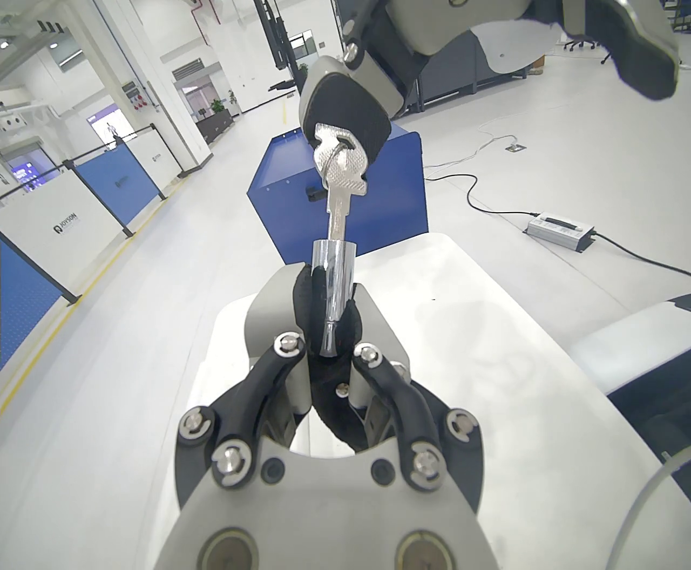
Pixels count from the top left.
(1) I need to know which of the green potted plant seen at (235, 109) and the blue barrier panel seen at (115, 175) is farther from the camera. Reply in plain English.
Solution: Between the green potted plant seen at (235, 109) and the blue barrier panel seen at (115, 175), the greater distance from the camera belongs to the green potted plant.
